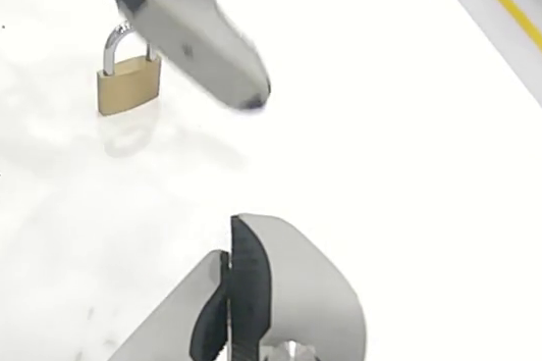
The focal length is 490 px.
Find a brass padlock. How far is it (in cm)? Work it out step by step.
Pixel: (130, 83)
Endpoints: (103, 69), (160, 69)
Apparent span = 160 - 103 = 57 px
Real span ≈ 3.9 cm
Distance = focal length × real span / apparent span = 490 × 3.9 / 57 = 33.5 cm
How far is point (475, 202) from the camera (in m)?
0.341
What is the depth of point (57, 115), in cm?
32.0
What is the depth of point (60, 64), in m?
0.345
